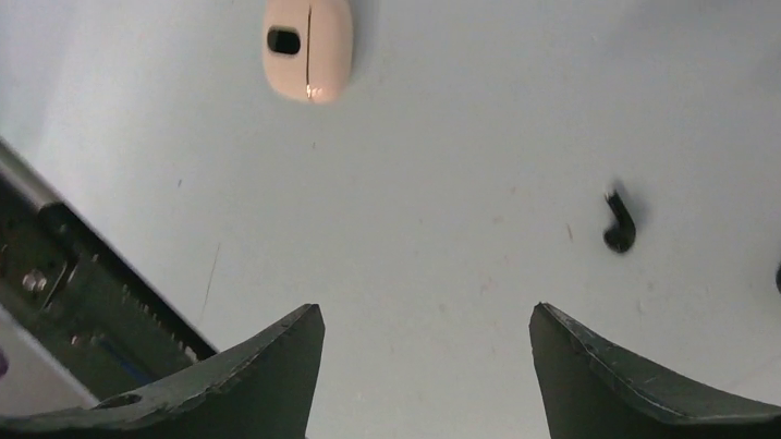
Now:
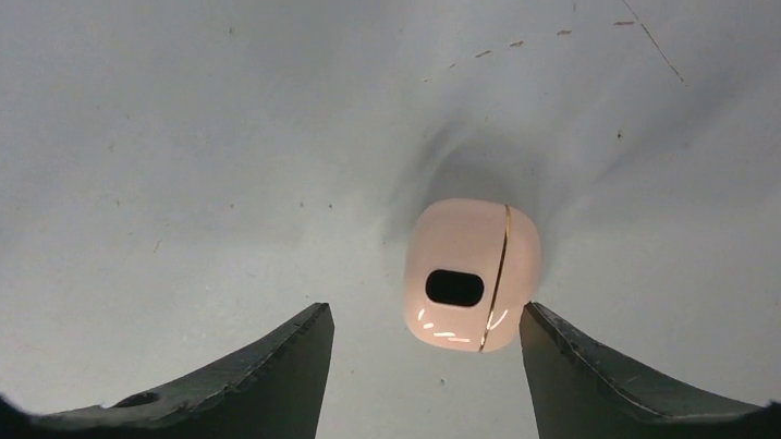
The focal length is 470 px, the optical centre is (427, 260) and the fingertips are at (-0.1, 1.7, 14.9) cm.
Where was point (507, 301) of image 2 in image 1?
[317, 52]
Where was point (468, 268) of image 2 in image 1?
[289, 25]
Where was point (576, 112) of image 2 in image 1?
out of view
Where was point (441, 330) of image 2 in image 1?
[280, 80]
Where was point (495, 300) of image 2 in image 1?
[308, 50]
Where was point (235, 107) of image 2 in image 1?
out of view
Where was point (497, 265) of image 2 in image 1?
[306, 18]
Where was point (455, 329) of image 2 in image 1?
[288, 78]
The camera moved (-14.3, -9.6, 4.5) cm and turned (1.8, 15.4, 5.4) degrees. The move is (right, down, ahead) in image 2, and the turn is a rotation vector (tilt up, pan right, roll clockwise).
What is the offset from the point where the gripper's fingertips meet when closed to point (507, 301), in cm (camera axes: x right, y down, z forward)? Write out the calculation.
Match in image 1: (317, 52)
Lens distortion: small
Corrected for the turn = (317, 52) rotated by (-1.8, -15.4, -5.4) degrees = (152, 66)
Shift in x = 152 - 507 = -355 px
Pixels from centre = 152 - 427 = -275 px
Depth = (focal length * move right - pixels from centre * move ahead) / shift = (470 * (-14.3) - (-275) * 4.5) / (-355) = (-6721 - (-1237.5)) / (-355) = -5483.5 / (-355) = 15.4 cm
Right of the camera = (x - centre x) * depth / focal length = (507 - 427) * 15.4 / 470 = 2.6 cm
Down from the camera = (y - centre y) * depth / focal length = (301 - 260) * 15.4 / 470 = 1.3 cm
From the fingertips = (right, down, depth) - fingertips = (2.6, 1.3, 15.4) - (-0.1, 1.7, 14.9) = (2.7, -0.4, 0.5) cm
Would closing now pinch that exact spot? maybe
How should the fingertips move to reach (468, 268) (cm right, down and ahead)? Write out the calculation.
Match in image 1: (289, 25)
Lens distortion: small
Corrected for the turn = (289, 25) rotated by (-1.8, -15.4, -5.4) degrees = (115, 35)
Shift in x = 115 - 468 = -353 px
Pixels from centre = 115 - 427 = -312 px
Depth = (focal length * move right - pixels from centre * move ahead) / shift = (470 * (-14.3) - (-312) * 4.5) / (-353) = (-6721 - (-1404)) / (-353) = -5317 / (-353) = 15.1 cm
Right of the camera = (x - centre x) * depth / focal length = (468 - 427) * 15.1 / 470 = 1.3 cm
Down from the camera = (y - centre y) * depth / focal length = (268 - 260) * 15.1 / 470 = 0.3 cm
From the fingertips = (right, down, depth) - fingertips = (1.3, 0.3, 15.1) - (-0.1, 1.7, 14.9) = (1.4, -1.4, 0.2) cm
Would closing now pinch that exact spot? maybe
